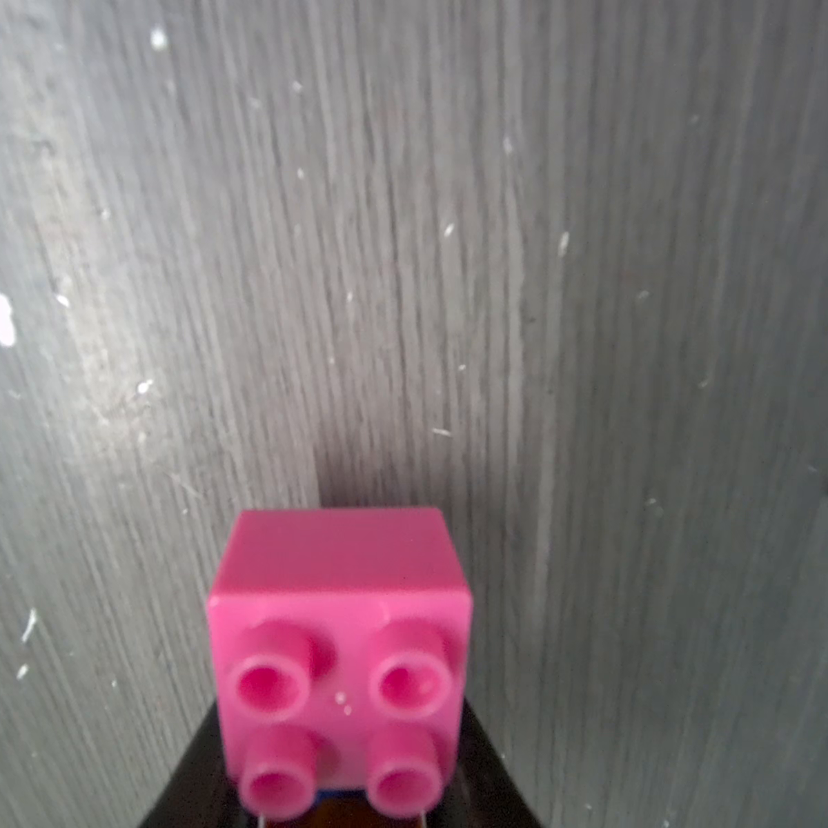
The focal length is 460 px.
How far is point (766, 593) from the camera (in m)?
0.102
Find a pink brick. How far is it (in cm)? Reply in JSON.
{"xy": [338, 602], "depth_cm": 5.6}
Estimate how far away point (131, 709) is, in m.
0.111
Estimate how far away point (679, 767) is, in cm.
11.9
